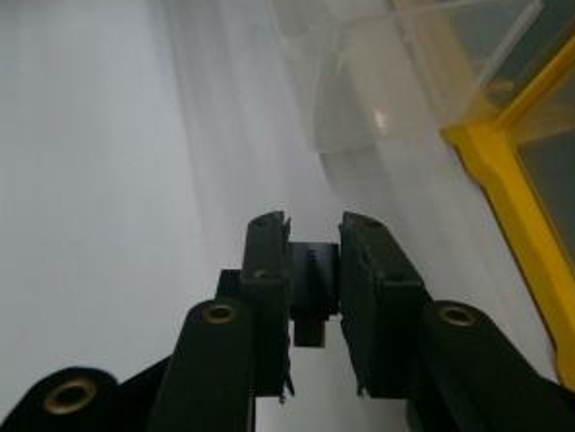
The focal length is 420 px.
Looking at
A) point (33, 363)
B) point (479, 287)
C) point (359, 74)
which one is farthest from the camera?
point (479, 287)

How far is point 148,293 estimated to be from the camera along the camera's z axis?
0.630ft

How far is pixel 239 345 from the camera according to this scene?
6.1 cm

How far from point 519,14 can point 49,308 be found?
0.217 metres

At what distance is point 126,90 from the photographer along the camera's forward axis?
0.228 metres

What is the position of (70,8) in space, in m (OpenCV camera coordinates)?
(-0.130, -0.124, 0.245)

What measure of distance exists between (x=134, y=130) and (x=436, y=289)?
17.2cm

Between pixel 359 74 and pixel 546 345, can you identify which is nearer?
pixel 359 74

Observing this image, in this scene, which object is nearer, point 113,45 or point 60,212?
point 60,212

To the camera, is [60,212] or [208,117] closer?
[60,212]

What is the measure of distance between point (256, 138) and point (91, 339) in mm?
126

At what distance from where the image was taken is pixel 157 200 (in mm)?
207

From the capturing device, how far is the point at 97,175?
0.210m

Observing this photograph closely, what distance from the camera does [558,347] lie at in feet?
0.596

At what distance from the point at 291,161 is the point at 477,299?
0.111 m

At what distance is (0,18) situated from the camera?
0.788ft

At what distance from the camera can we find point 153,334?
0.186m

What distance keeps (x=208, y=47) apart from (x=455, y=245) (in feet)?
0.567

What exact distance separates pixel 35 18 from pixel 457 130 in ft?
0.811

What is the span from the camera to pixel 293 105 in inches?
9.08

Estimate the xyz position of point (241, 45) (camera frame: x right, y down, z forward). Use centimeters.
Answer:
(-2.7, -9.9, 24.3)

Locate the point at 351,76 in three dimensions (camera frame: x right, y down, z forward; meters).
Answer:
(0.022, -0.048, 0.144)

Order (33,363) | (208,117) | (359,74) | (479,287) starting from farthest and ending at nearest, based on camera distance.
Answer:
(208,117) > (479,287) > (33,363) > (359,74)
